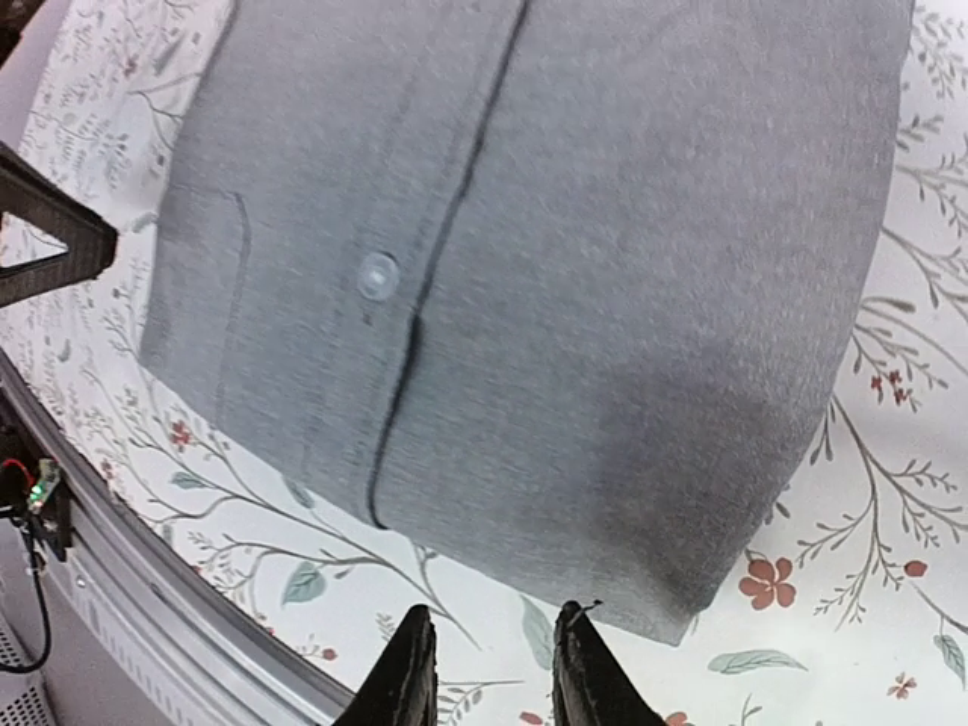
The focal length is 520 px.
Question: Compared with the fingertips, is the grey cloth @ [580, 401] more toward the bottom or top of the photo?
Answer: The grey cloth @ [580, 401] is nearer the top of the photo than the fingertips.

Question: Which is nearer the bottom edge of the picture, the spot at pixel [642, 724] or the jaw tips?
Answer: The spot at pixel [642, 724] is nearer the bottom of the picture than the jaw tips.

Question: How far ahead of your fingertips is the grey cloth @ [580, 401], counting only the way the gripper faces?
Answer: Along the tool axis, the grey cloth @ [580, 401] sits beyond the tool tip by 3.8 cm.

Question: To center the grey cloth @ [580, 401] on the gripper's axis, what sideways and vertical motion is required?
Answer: To line the gripper up with the grey cloth @ [580, 401] in its own frame, it should move 2.0 cm to the right and 2.9 cm up.

